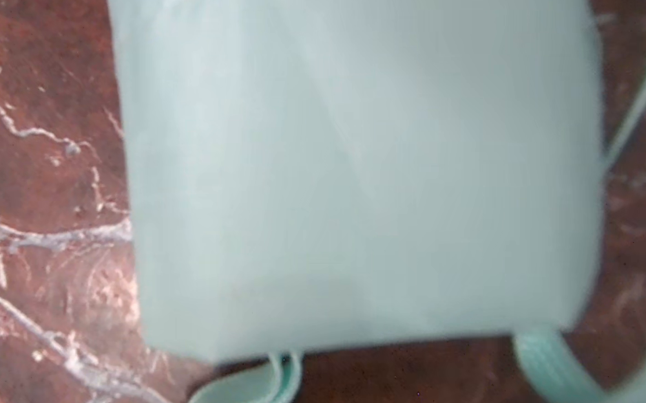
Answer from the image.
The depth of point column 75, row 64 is 9.3 cm.
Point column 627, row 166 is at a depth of 9.2 cm.
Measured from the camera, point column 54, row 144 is 9.5 cm away.
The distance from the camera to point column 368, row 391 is 9.6 cm.
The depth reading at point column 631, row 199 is 9.2 cm.
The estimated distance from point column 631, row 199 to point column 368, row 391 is 5.2 cm.
